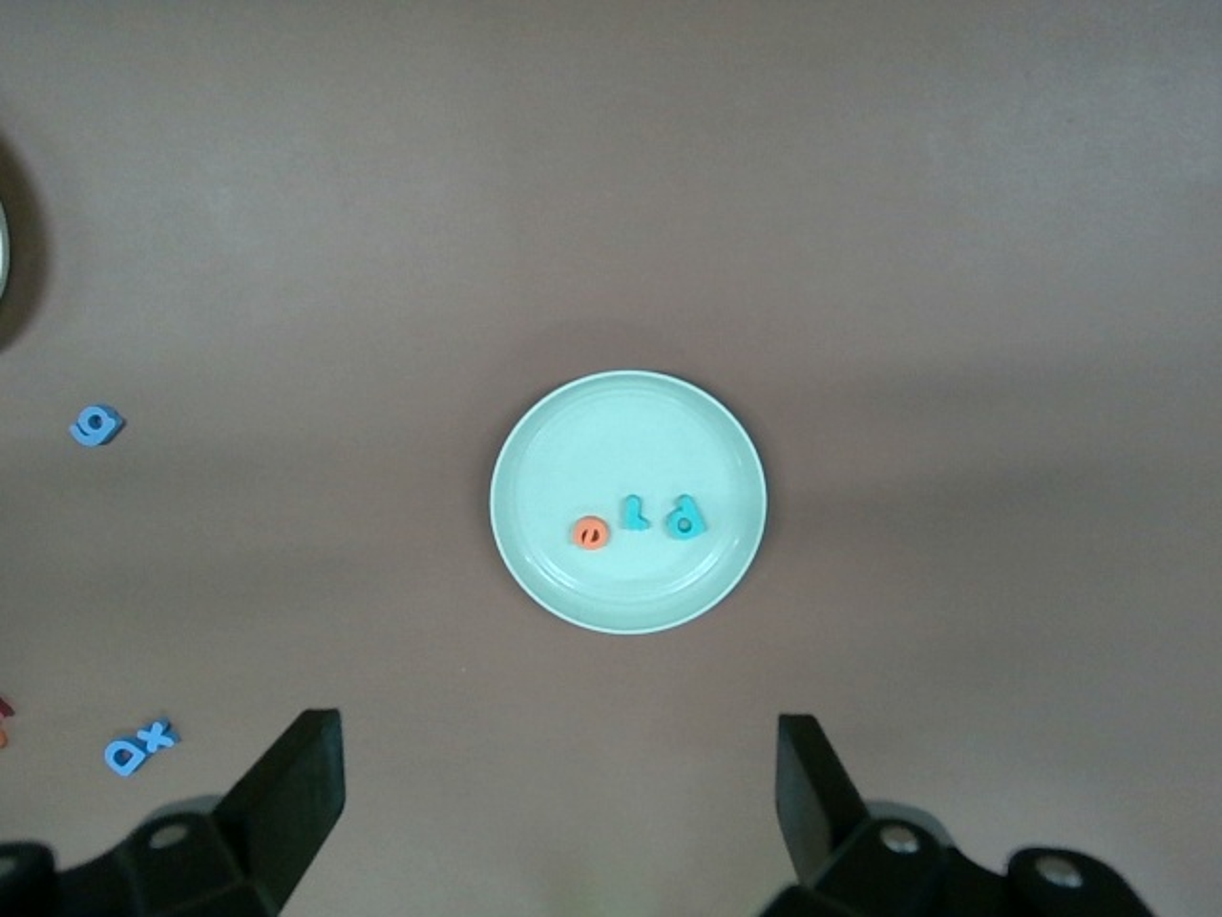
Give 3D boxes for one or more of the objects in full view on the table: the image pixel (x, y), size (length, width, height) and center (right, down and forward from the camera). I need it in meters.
1. light green plate: [623, 501]; [0.194, 0.194, 0.017]; [0.013, 0.035, 0.548] m

